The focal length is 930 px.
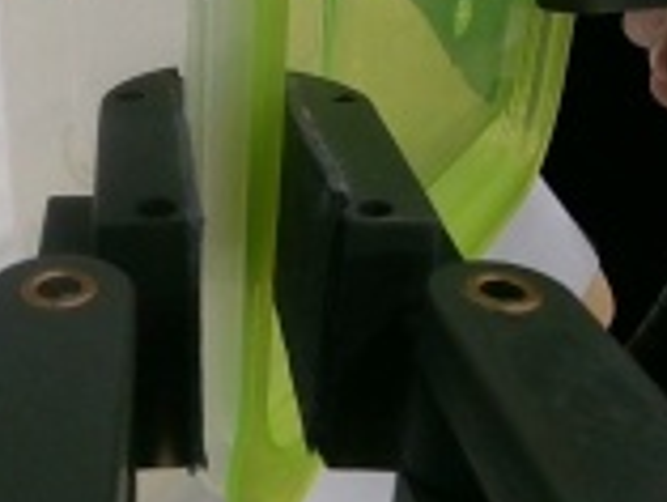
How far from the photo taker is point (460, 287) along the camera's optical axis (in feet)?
0.267

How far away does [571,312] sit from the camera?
80 millimetres

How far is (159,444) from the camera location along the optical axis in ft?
0.286

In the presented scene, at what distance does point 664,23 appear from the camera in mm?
279

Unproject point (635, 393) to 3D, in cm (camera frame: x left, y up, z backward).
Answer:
(-2.0, -1.0, -7.0)

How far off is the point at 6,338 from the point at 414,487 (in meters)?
0.040

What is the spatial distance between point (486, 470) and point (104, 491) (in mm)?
28

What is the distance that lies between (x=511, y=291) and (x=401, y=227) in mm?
11

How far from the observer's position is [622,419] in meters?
0.067

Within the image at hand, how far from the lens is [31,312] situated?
0.229ft

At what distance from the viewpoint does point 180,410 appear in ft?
0.284

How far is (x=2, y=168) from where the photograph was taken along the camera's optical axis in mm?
254

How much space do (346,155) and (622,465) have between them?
43 mm

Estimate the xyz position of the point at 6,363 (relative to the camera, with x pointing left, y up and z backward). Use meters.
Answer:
(0.023, -0.008, -0.064)

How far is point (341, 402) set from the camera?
9.1cm

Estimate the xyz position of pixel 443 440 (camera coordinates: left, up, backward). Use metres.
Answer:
(-0.009, -0.016, -0.081)
